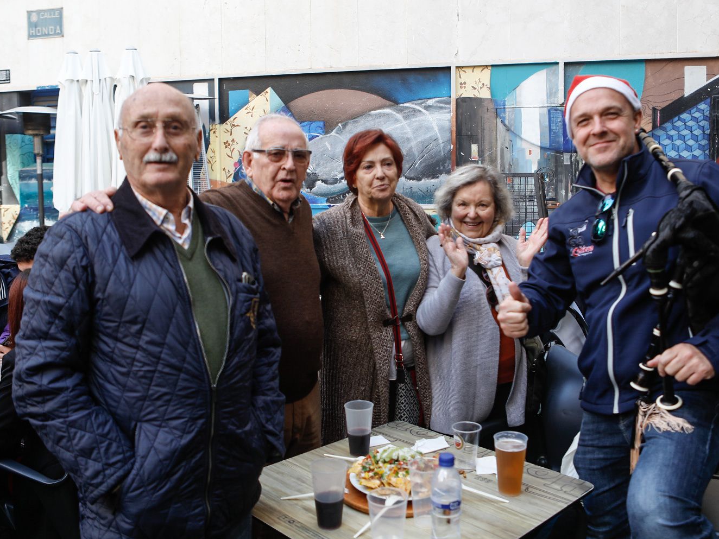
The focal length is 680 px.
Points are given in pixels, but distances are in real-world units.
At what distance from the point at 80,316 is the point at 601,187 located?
65.0 inches

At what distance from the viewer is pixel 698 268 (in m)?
1.80

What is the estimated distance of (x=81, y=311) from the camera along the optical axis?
5.54 feet

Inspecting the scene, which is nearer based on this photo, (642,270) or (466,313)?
(642,270)

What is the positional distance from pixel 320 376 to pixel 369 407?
691mm

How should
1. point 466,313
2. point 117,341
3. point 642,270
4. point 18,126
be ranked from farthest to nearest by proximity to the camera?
1. point 18,126
2. point 466,313
3. point 642,270
4. point 117,341

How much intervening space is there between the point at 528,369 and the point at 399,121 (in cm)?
549

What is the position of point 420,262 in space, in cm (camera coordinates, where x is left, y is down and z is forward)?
(-28, -3, 307)

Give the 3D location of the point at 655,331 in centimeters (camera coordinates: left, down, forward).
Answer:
(-85, 18, 194)

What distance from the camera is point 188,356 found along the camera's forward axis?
1.74 metres

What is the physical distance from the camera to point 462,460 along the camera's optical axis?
2.31 meters

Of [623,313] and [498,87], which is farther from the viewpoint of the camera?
[498,87]

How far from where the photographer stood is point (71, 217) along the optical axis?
179cm

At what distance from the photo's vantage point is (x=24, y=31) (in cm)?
952

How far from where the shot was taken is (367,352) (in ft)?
9.62

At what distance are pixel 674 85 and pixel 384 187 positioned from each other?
5.67m

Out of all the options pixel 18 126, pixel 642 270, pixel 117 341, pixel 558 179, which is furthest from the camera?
pixel 18 126

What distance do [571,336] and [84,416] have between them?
2.58 m

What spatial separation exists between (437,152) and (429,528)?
6.45 m

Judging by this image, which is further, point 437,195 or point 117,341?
point 437,195

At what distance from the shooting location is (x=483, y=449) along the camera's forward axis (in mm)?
2462

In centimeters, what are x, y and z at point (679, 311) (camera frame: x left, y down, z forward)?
(-95, 13, 199)

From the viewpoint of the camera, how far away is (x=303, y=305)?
2686 millimetres
